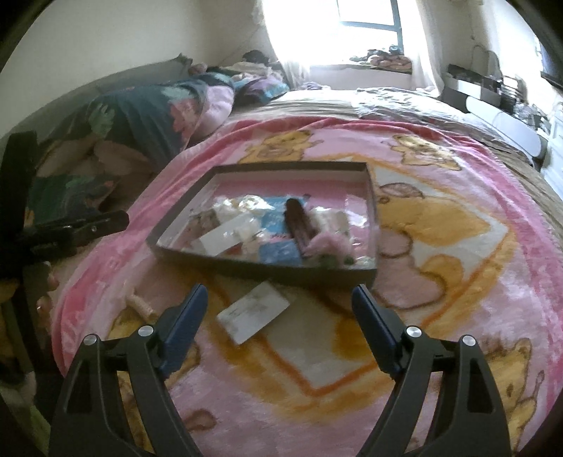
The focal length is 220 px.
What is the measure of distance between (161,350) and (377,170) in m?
0.43

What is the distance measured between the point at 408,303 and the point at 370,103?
979 mm

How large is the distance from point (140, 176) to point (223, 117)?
0.46 meters

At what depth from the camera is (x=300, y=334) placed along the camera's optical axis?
0.18m

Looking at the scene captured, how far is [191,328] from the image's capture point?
0.09 m

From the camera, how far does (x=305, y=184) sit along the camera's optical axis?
0.37 metres

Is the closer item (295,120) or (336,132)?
(336,132)

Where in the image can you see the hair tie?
(141, 305)

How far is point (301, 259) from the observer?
236mm

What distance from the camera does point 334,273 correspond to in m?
0.19

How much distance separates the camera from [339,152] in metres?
0.46

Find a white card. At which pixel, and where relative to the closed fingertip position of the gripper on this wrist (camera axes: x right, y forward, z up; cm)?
(253,311), offset (-2.6, 6.8, -4.1)

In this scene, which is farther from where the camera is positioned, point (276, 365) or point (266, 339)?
point (266, 339)

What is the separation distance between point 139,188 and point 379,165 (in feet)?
2.15

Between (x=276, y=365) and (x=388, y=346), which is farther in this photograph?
(x=276, y=365)

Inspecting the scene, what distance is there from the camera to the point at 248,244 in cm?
26.0

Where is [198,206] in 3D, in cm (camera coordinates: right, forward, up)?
(-14.9, 37.9, 4.5)

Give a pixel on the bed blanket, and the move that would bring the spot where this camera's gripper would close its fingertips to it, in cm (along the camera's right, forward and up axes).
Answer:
(440, 246), offset (21.0, 9.6, 1.6)

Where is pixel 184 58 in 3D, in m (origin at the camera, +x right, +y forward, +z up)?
(-0.915, 1.439, 1.669)

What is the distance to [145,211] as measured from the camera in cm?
41.5
